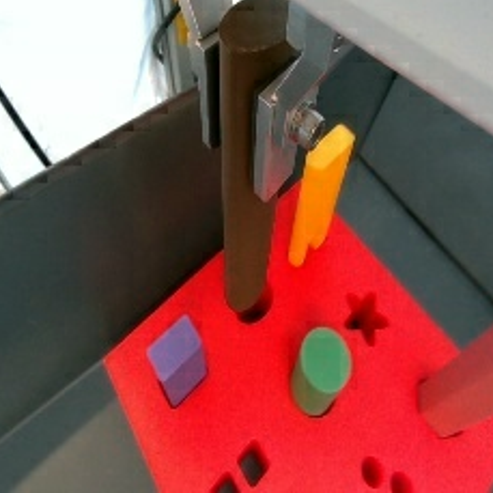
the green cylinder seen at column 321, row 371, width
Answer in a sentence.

It's about 31 millimeters across.

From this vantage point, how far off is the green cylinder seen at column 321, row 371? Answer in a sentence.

I'd say 215 millimeters.

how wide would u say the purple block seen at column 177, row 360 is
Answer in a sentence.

It's about 32 millimeters across.

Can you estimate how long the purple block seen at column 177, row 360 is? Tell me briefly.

Approximately 46 millimeters.

